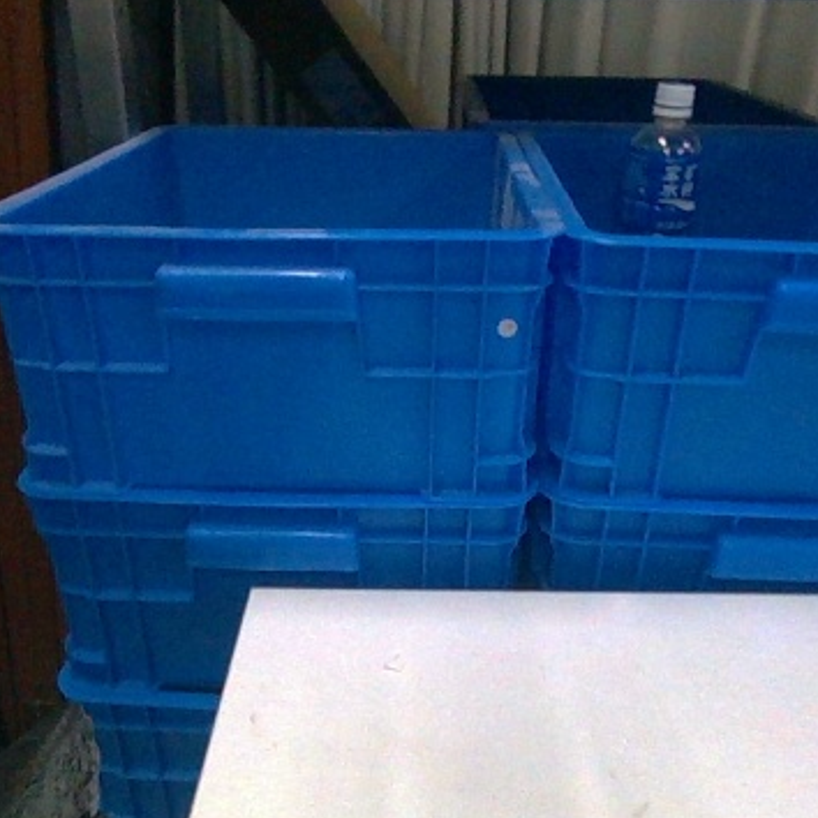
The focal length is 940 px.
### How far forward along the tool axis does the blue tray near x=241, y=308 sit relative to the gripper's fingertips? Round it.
Counting only the direction the gripper points, the blue tray near x=241, y=308 is ahead of the jaw tips by 40 centimeters.

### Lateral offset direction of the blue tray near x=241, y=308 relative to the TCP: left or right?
With the gripper as reference, the blue tray near x=241, y=308 sits to the left.

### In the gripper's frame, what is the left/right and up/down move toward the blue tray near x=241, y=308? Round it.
To line the gripper up with the blue tray near x=241, y=308 in its own frame, it should move 9 centimeters to the left and 8 centimeters down.

